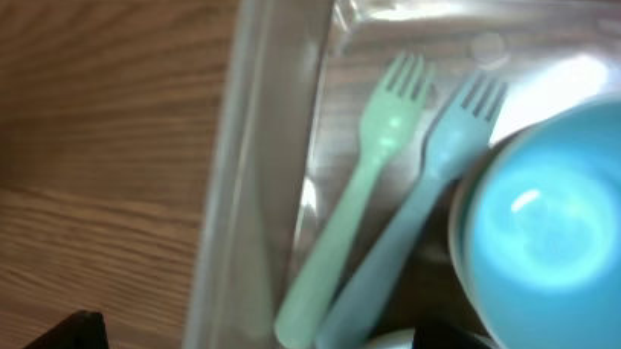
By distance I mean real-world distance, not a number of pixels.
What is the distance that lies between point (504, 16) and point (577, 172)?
3.80 inches

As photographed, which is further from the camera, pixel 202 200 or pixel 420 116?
pixel 202 200

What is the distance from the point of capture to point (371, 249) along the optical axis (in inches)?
10.13

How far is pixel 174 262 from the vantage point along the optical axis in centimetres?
27.6

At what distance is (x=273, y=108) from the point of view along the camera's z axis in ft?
0.652

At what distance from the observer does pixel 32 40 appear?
0.297m

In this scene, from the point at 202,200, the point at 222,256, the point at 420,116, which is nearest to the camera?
the point at 222,256

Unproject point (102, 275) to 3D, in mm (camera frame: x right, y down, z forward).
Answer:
(-124, 60, 284)

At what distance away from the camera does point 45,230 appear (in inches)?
11.48

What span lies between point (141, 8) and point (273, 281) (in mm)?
177

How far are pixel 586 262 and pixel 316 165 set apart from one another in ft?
0.411

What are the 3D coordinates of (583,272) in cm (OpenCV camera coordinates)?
(9.8, 3.5, 19.2)

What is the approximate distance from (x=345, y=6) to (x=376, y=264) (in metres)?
0.135

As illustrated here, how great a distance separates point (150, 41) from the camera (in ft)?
0.926

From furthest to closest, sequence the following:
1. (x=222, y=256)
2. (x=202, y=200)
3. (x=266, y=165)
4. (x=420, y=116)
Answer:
1. (x=202, y=200)
2. (x=420, y=116)
3. (x=266, y=165)
4. (x=222, y=256)

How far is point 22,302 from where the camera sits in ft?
0.962

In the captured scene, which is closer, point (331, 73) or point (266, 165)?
point (266, 165)

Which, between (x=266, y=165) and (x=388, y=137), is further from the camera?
(x=388, y=137)

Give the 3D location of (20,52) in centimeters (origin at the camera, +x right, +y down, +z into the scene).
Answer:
(-18.8, -7.9, 29.8)

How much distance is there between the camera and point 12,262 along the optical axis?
0.968ft

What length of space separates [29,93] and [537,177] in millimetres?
287

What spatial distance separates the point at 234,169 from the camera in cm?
17.2

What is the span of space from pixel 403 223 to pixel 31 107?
0.237 meters
